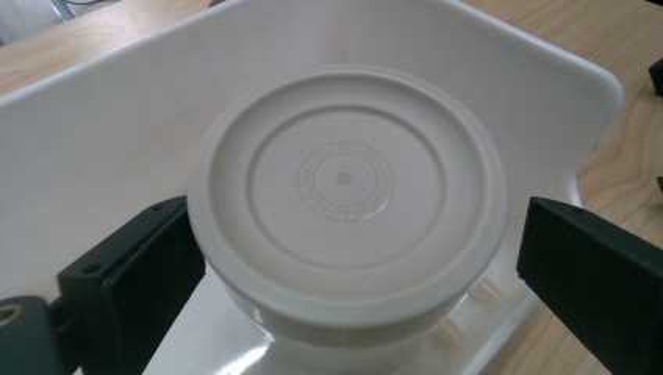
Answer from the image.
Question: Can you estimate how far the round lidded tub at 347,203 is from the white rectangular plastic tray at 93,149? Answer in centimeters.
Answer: 10.3 cm.

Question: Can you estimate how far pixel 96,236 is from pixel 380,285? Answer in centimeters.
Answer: 13.6 cm.

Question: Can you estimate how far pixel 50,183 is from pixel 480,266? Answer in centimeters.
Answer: 14.4 cm.

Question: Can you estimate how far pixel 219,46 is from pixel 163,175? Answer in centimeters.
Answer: 6.2 cm.

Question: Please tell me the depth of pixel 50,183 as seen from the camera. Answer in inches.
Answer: 4.8 in.

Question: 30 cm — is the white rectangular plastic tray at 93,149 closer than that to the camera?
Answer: Yes.

